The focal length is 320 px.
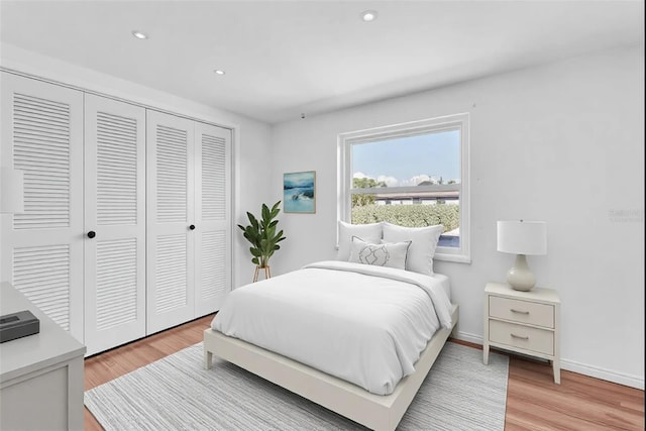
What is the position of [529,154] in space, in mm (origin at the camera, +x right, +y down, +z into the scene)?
(1709, -501, 2666)

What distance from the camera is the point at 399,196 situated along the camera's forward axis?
3.53m

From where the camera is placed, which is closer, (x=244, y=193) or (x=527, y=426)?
(x=527, y=426)

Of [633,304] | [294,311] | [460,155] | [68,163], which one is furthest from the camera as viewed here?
[460,155]

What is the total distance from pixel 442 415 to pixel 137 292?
2.75 m

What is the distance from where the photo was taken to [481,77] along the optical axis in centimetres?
287

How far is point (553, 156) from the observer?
2553 mm

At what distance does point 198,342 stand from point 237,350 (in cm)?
97

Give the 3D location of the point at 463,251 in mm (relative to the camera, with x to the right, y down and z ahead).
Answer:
(1333, 344, 3047)

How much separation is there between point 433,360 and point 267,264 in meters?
2.50

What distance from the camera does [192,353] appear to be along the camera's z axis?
109 inches

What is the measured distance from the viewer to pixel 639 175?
0.39 meters

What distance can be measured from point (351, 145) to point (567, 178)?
7.02 ft

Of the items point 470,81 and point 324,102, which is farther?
point 324,102

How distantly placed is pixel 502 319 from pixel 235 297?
2.04 metres

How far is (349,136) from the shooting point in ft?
12.4

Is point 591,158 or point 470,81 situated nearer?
point 591,158

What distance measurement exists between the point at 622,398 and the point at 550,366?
1.43 ft

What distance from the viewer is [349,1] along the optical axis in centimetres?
190

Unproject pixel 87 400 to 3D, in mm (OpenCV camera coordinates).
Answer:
(-1553, 1217, 2121)

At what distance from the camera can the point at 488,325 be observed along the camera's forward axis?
99.6 inches

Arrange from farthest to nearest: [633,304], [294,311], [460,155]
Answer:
[460,155] > [294,311] > [633,304]

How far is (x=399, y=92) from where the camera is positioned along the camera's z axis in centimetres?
321
